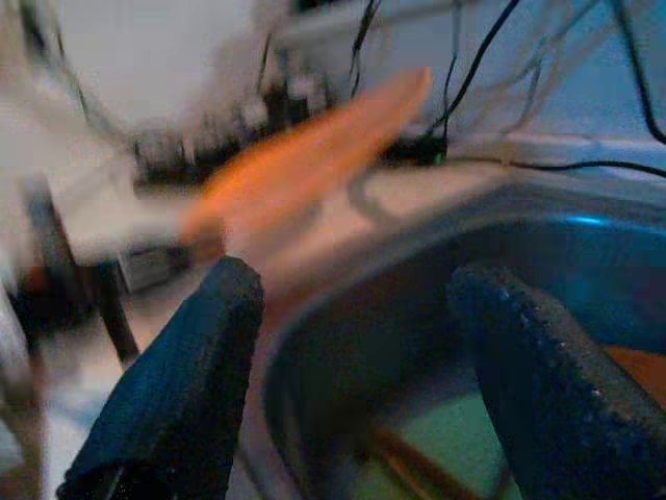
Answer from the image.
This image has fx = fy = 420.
depth of the spot at pixel (121,406) (cm): 6.0
the spot at pixel (190,475) observed depth (cm): 6.0
the spot at pixel (296,80) z-depth (cm): 79.6
which nearer the spot at pixel (512,88) or the spot at pixel (249,465): spot at pixel (249,465)
the spot at pixel (207,484) depth (cm): 6.5
the spot at pixel (213,470) camera distance (cm): 6.7
